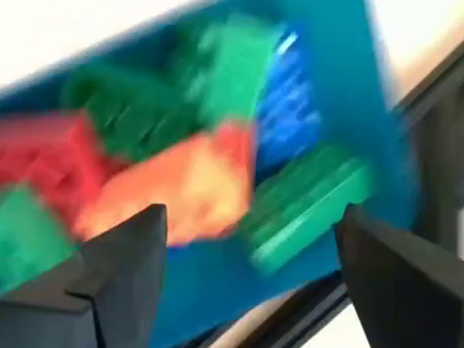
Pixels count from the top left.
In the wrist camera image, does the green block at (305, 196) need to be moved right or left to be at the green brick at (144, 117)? Left
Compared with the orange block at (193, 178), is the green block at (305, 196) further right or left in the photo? Right
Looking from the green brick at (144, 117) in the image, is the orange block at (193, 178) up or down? Down
